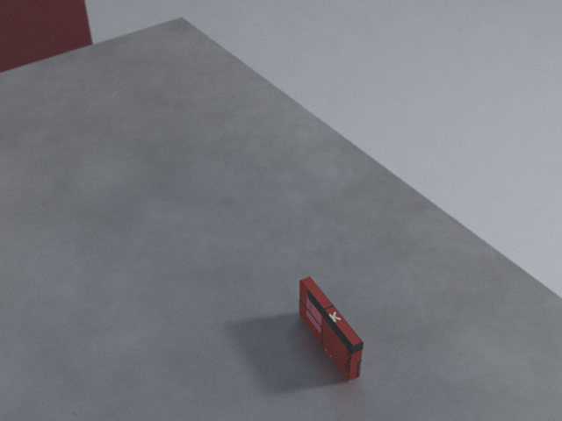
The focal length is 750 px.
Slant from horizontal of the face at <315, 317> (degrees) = 90
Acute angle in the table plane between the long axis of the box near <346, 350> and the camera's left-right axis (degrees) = 61
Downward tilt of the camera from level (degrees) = 41
